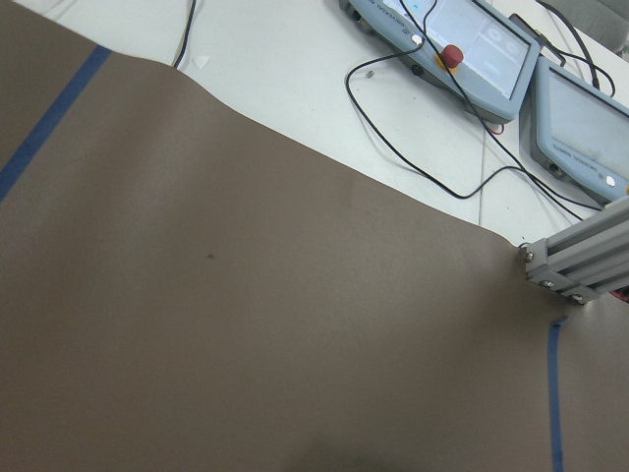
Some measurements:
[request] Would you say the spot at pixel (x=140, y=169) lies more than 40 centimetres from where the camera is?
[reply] No.
